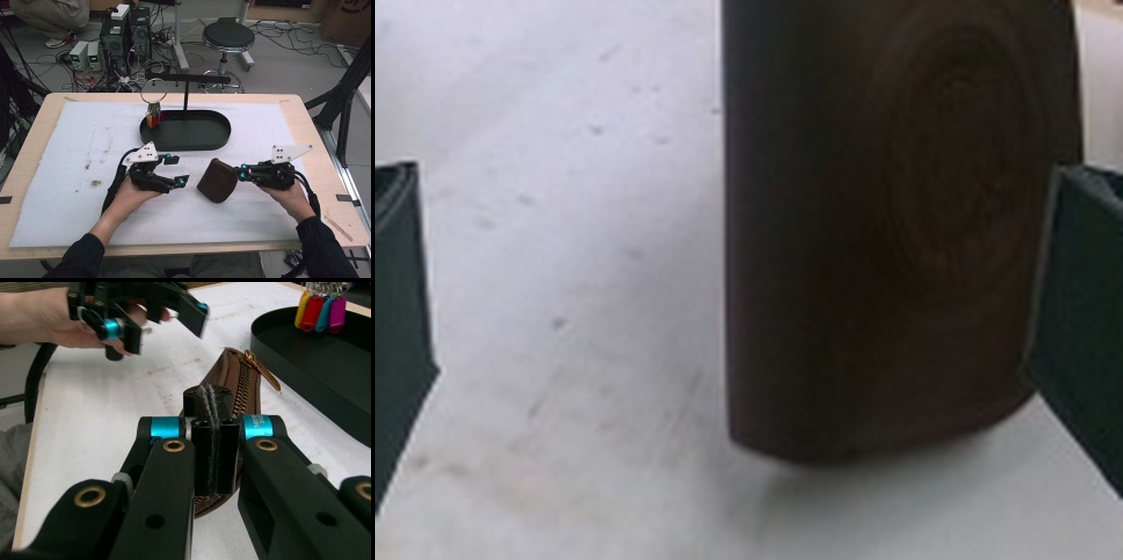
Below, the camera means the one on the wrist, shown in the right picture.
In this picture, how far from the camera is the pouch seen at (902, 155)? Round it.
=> 18cm.
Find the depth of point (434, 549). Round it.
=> 16cm.
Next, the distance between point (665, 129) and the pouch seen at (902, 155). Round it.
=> 12cm.
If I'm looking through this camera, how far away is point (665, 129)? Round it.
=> 28cm.
